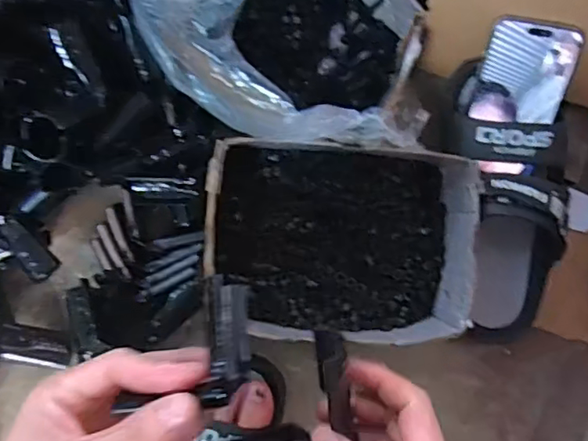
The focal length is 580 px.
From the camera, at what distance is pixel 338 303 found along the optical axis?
48.5 cm

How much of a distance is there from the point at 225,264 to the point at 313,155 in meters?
0.115

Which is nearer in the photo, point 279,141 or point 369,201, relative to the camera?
point 279,141

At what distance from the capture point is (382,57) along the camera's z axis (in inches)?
20.84

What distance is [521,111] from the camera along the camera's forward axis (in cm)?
46.7

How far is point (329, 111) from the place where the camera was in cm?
41.9

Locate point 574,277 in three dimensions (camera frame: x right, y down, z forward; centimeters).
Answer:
(28.0, 5.6, 57.3)

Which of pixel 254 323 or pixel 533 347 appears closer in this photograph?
pixel 254 323

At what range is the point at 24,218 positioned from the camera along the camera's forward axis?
43.8 cm

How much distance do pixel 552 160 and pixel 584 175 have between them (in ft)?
0.314

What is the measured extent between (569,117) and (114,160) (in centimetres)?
40.0

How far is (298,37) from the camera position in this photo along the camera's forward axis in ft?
1.685

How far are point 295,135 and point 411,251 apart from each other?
152 mm

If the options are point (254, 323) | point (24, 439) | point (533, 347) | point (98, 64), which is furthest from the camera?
point (533, 347)

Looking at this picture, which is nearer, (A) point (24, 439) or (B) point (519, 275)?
(A) point (24, 439)

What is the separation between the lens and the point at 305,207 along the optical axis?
0.480 meters

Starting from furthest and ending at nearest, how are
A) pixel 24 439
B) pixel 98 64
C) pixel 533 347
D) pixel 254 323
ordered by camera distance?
pixel 533 347 → pixel 254 323 → pixel 98 64 → pixel 24 439

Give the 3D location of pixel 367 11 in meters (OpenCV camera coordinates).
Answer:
(0.069, -0.197, 0.525)

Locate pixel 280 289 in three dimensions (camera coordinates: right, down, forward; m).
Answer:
(-0.011, 0.056, 0.481)

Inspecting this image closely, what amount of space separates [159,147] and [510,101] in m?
0.289

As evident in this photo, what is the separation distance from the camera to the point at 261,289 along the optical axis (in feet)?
1.584

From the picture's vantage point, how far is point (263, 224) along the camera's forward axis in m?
0.474

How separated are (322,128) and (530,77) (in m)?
0.177
